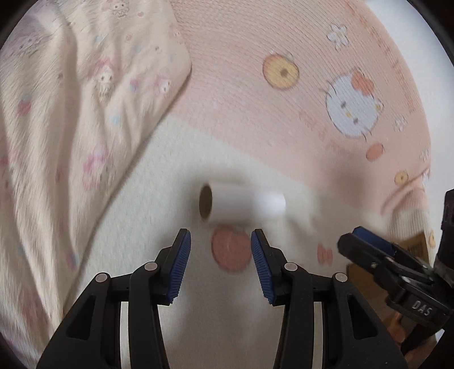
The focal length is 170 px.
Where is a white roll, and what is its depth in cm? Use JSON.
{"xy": [226, 204], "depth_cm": 17.5}
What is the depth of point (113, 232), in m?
0.14
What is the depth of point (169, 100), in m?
0.21
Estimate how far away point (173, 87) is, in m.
0.20
